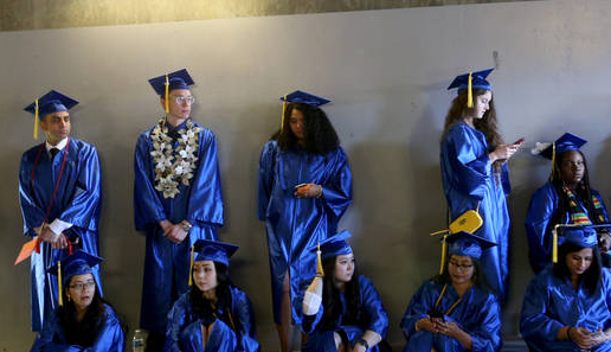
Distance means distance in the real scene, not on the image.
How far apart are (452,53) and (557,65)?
822 millimetres

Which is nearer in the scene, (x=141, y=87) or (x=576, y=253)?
(x=576, y=253)

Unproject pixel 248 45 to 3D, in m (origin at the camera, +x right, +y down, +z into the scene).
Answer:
(-0.42, -0.96, 6.65)

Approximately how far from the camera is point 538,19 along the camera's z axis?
6.83m

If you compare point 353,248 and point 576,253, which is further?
point 353,248

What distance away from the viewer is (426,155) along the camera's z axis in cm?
677

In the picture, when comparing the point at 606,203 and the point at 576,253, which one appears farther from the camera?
the point at 606,203

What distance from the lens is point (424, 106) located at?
6.75 m

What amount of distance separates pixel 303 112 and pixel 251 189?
0.80 metres

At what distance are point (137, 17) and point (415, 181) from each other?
239cm

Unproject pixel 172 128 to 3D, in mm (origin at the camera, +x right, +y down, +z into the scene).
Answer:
(-918, -327, 6207)

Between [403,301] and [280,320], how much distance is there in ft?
3.47

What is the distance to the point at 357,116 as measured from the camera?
674 cm

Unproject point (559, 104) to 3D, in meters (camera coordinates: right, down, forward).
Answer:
(1.95, -0.54, 6.84)

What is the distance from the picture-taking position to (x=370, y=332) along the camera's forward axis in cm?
537

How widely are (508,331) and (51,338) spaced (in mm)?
3323

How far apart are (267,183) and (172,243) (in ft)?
2.56

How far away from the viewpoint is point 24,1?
6523 millimetres

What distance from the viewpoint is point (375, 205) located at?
6.75 m

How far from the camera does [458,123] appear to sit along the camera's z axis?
6.22m

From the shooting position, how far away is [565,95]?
685 cm
